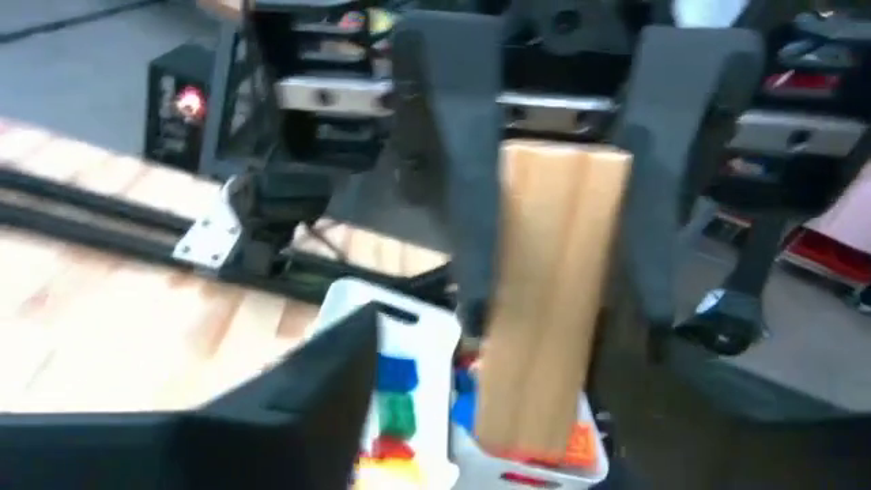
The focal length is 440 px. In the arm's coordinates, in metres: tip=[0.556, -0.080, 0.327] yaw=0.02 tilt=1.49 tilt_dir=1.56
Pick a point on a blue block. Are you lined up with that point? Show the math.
Blue block: at (398, 368)
Where the gripper would land if lowered vertically: (480, 326)
Error right in the picture ≈ 0.039 m (as if seen from straight overhead; perspective puts the point's pixel left of the landing spot)
Error up in the picture ≈ 0.276 m (as if seen from straight overhead; perspective puts the point's pixel below the landing spot)
Picture right, in the arm's axes = (cos(yaw), sin(yaw)) = (cos(0.02), sin(0.02)) = (1.000, 0.020)
Picture up, in the arm's axes = (-sin(yaw), cos(yaw)) = (-0.020, 1.000)
Move = error right · picture right + error up · picture up = 0.039 · (1.000, 0.020) + 0.276 · (-0.020, 1.000) = (0.033, 0.277) m
Goal = tip + move = (0.556, -0.080) + (0.033, 0.277) = (0.589, 0.197) m
Distance to move = √(0.033² + 0.277²) = 0.279 m
Lined up (within 0.02 m)? 0.279 ≥ 0.02, so no
